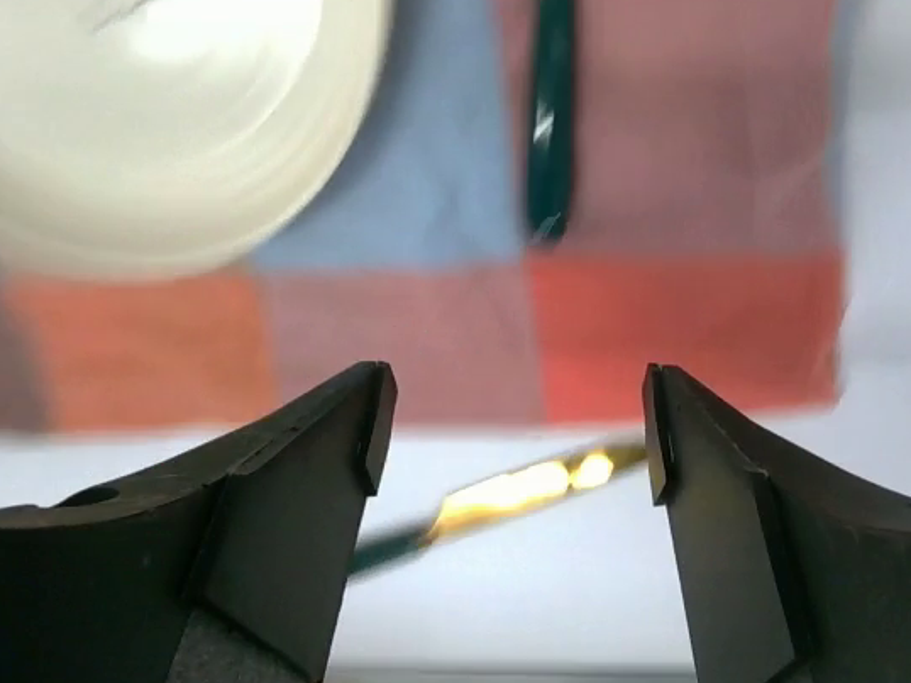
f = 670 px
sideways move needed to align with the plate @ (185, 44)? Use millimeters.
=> About 109 mm left.
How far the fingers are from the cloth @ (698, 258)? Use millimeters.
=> Around 96 mm, I'd say.
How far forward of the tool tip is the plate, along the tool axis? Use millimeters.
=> Looks like 114 mm.
